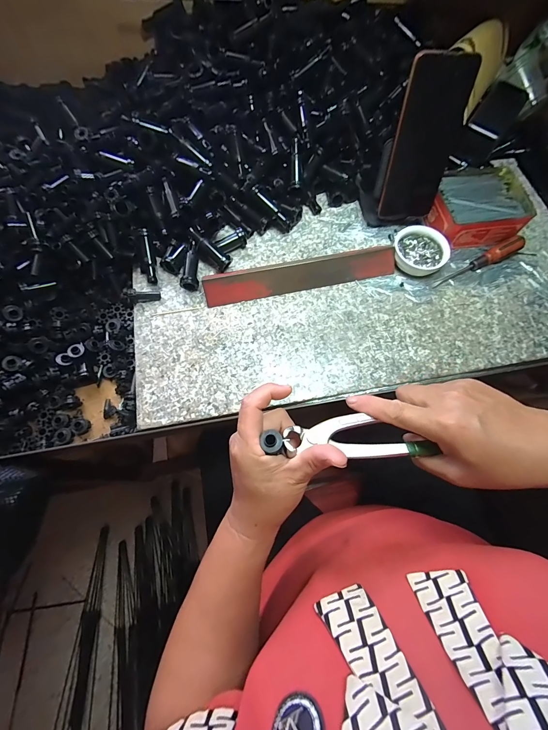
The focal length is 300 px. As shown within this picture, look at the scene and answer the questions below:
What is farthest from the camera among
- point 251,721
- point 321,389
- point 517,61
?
point 517,61

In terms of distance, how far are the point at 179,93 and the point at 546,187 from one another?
59.2 cm

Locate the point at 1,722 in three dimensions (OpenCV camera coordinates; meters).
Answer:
(-0.810, 1.064, 0.898)

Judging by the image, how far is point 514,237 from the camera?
43.2cm

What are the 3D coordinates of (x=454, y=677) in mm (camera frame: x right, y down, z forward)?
(103, 179, 173)

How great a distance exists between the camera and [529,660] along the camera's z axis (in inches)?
6.57

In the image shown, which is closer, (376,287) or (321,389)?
(321,389)

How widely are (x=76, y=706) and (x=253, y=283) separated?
131.9cm

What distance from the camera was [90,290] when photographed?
0.417 m

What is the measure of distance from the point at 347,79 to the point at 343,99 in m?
0.036

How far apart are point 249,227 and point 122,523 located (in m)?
1.050

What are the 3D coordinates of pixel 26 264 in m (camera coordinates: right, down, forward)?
(-0.304, -0.124, 0.372)

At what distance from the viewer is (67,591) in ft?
3.164

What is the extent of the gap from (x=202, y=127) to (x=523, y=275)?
51.0 cm

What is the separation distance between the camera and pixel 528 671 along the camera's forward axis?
0.162 metres

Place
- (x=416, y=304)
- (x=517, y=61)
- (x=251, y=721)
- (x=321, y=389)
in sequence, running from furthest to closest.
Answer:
(x=517, y=61), (x=416, y=304), (x=321, y=389), (x=251, y=721)

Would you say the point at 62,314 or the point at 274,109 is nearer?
the point at 62,314

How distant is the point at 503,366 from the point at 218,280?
0.380 meters

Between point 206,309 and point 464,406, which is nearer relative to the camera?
point 464,406

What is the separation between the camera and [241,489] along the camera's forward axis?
24.6 centimetres

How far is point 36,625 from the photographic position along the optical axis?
948mm

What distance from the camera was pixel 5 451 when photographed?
34.8 centimetres

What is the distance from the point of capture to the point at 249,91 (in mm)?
429
